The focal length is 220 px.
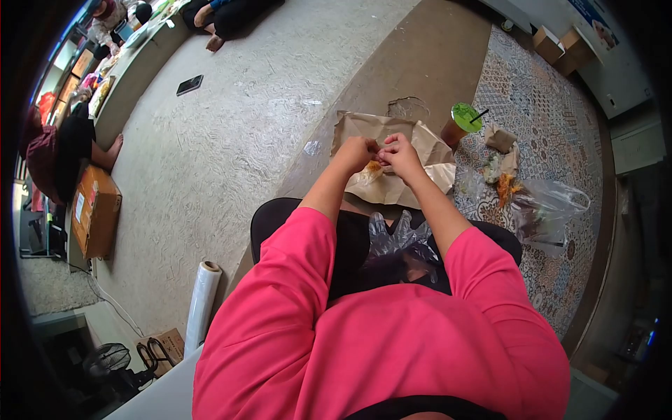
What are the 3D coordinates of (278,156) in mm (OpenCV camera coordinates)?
(-204, -169, 639)

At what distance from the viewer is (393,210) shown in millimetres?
544

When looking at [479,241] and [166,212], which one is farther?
[166,212]

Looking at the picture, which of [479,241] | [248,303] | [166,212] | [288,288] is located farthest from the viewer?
[166,212]

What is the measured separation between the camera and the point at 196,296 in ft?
1.735

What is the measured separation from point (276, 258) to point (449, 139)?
22.96 inches

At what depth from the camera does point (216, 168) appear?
0.635 metres

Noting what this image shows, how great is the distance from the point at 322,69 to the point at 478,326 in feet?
2.736

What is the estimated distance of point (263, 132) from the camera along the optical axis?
64.5 centimetres

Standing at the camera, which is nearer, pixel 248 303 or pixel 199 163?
pixel 248 303

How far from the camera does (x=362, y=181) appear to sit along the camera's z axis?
0.584 metres

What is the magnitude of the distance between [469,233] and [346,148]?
10.38 inches

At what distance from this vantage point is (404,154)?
39.1 centimetres

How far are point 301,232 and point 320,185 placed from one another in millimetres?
92

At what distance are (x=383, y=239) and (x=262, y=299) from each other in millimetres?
303

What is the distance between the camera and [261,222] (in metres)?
0.389

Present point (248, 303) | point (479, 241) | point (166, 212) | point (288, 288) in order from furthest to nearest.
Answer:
point (166, 212) → point (479, 241) → point (288, 288) → point (248, 303)

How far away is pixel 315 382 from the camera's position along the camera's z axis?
13.9cm

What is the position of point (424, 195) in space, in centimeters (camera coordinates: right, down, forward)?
(14.3, -2.8, 36.3)

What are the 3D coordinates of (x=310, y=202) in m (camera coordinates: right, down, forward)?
(-0.053, -0.013, 0.346)

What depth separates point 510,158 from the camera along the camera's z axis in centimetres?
54.1

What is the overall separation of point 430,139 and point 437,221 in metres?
0.290

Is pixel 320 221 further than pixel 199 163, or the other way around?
pixel 199 163
